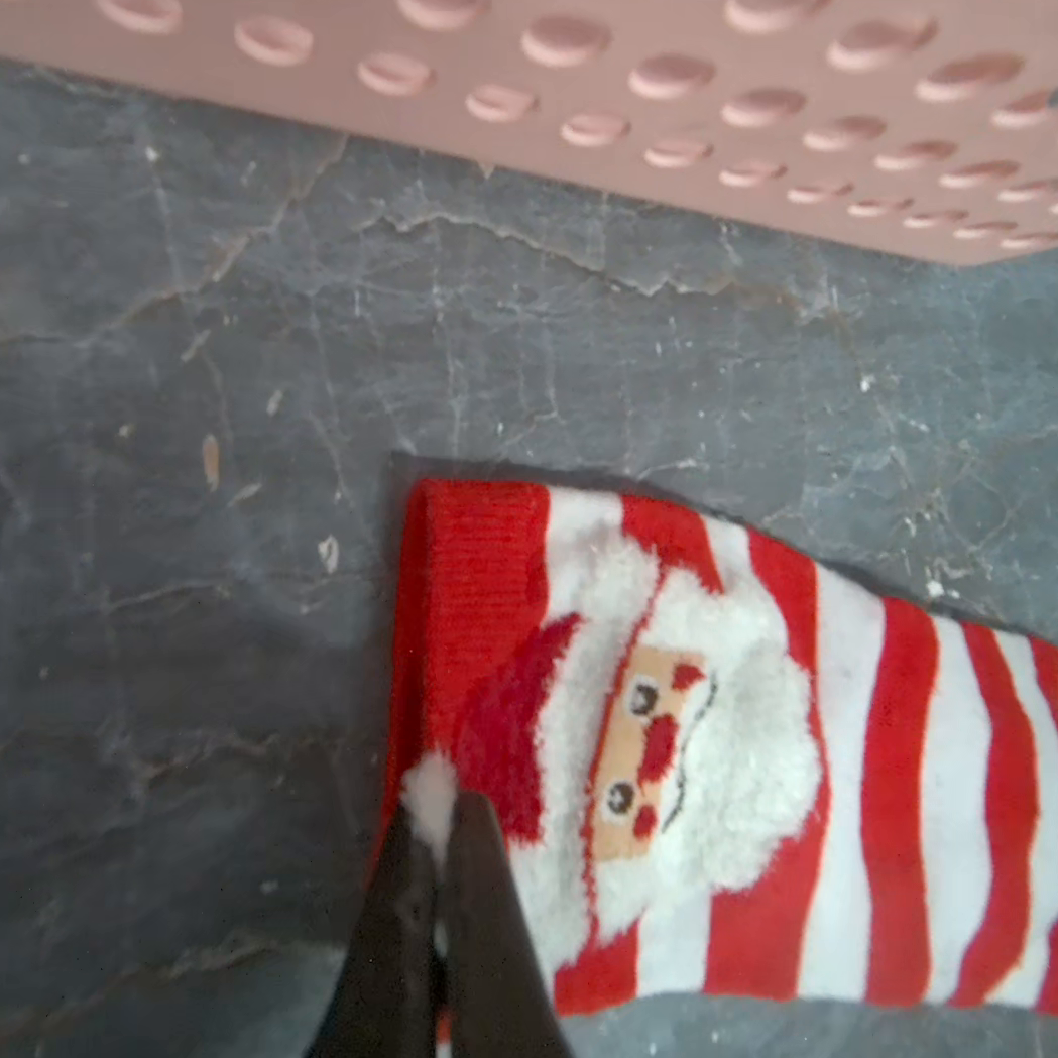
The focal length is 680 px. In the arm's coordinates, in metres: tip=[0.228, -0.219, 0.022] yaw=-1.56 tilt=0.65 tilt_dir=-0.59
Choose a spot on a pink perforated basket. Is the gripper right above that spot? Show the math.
Pink perforated basket: at (611, 33)
Going straight down, the gripper lands at: (408, 809)
Offset right in the picture ≈ 0.008 m
Offset up in the picture ≈ 0.094 m
Picture right, in the arm's axes = (cos(yaw), sin(yaw)) = (cos(-1.56), sin(-1.56)) = (0.011, -1.000)
Picture up, in the arm's axes = (-sin(yaw), cos(yaw)) = (1.000, 0.011)
Move = offset right · picture right + offset up · picture up = 0.008 · (0.011, -1.000) + 0.094 · (1.000, 0.011) = (0.094, -0.007) m
New position = tip + move = (0.228, -0.219) + (0.094, -0.007) = (0.322, -0.226) m
Length of the move = √(0.094² + (-0.007)²) = 0.094 m
Lined up (within 0.02 m)? 0.094 ≥ 0.02, so no
